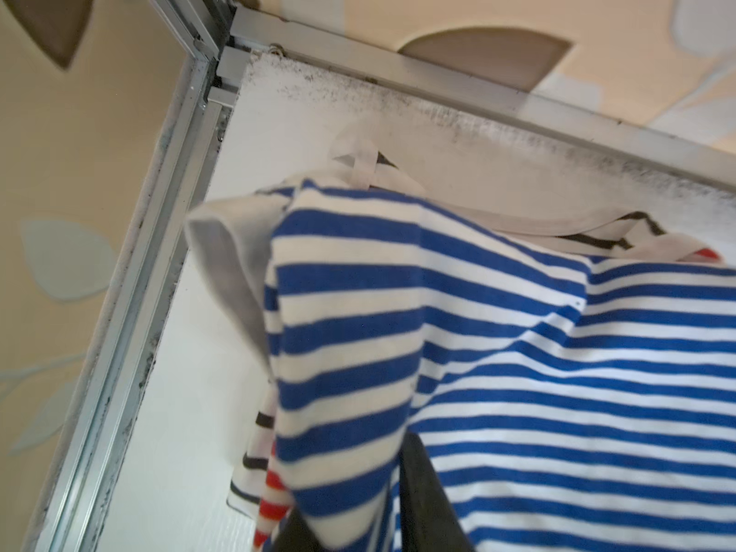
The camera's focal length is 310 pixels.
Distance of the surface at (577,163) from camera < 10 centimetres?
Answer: No.
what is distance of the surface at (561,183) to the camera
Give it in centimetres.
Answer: 19.6 centimetres or so.
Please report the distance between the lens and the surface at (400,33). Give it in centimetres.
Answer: It's about 20.8 centimetres away.
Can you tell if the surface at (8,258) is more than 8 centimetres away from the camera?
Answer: Yes.
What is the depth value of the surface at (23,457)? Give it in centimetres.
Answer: Its depth is about 20.3 centimetres.
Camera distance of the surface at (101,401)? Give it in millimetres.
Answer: That's 224 millimetres.
